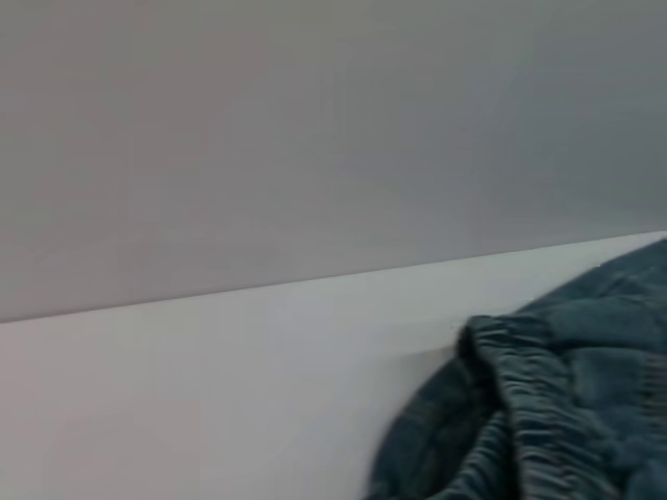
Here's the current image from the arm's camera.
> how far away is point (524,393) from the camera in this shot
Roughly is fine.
30 cm
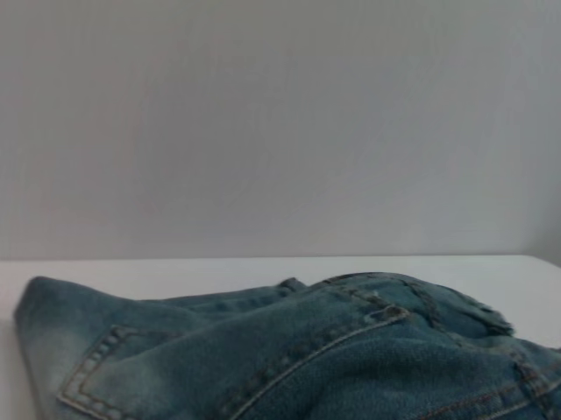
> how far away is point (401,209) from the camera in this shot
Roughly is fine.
55 cm
